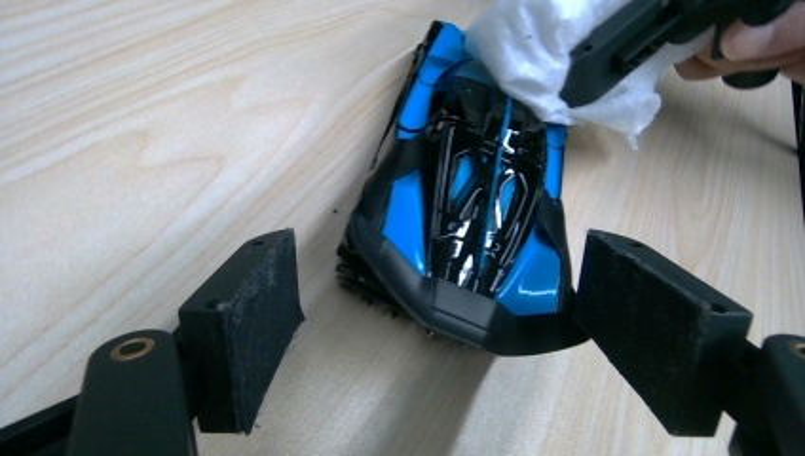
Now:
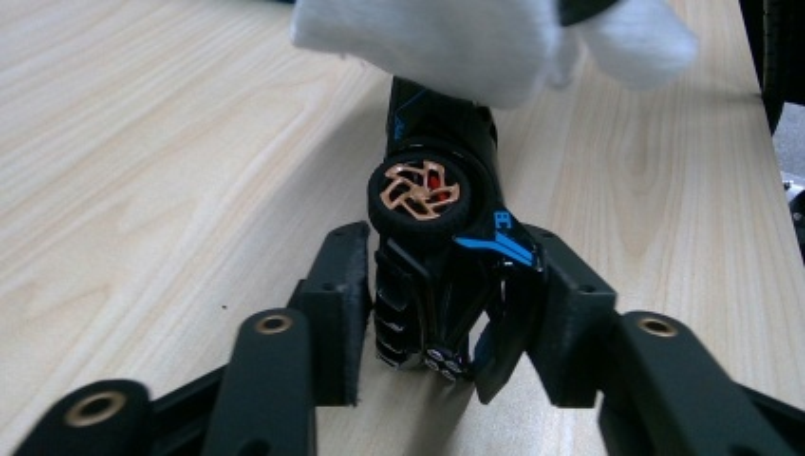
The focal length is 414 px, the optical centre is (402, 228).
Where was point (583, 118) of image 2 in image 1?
[656, 136]
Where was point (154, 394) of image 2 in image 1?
hidden
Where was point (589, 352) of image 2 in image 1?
on the gripper
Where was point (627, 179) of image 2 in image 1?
[687, 201]
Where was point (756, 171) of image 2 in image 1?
[788, 225]
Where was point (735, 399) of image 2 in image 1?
on the gripper
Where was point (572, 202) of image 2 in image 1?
[642, 208]
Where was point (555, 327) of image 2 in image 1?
on the gripper
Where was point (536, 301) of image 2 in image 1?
on the gripper
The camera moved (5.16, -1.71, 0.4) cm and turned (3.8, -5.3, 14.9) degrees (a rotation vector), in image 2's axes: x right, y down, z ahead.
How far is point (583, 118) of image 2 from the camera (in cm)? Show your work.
Same point in image 1: (656, 136)
Lens distortion: small
Corrected for the turn = (656, 136) rotated by (-3.8, 5.3, -14.9) degrees = (675, 90)
Disparity in x = 675 - 583 = 92 px
Pixels from centre = 675 - 402 = 273 px
Depth = (focal length * move right - pixels from centre * move ahead) / disparity = (414 * 5.16 - 273 * 0.4) / 92 = (2136.24 - 109.2) / 92 = 2027.04 / 92 = 22.0 cm
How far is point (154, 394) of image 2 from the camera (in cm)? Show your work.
Same point in image 1: hidden, so can't triangulate
Depth by eye ≈ 11.8 cm
